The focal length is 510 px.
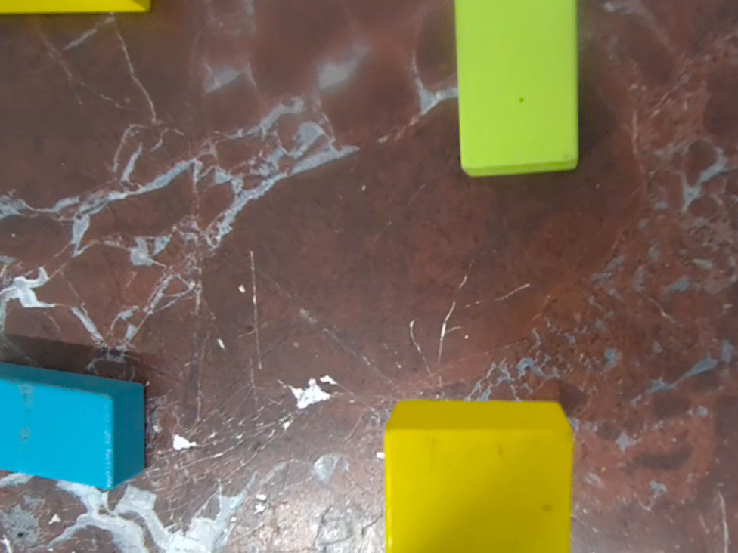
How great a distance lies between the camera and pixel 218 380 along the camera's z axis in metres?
0.179

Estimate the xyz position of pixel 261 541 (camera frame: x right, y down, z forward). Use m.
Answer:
(-0.035, 0.084, 0.178)

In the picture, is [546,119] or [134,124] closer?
[546,119]

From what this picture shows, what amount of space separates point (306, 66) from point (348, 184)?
34mm

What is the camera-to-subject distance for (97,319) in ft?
0.634

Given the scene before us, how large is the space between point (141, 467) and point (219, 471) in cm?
2.7

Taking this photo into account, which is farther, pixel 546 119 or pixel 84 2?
pixel 84 2

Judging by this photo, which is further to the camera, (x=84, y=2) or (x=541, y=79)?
(x=84, y=2)

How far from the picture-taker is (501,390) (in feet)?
0.479

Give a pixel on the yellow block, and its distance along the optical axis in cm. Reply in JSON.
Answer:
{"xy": [477, 506], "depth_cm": 7.7}

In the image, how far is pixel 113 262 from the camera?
0.622 ft

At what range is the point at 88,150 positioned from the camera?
190 mm

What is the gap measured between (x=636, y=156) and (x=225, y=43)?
4.90 inches

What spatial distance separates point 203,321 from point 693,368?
15.2 centimetres

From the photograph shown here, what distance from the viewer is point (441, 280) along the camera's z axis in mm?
151

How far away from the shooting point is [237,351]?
176 mm

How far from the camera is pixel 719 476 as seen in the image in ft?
0.411

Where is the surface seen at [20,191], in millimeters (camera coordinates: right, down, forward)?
(-112, -25, 200)
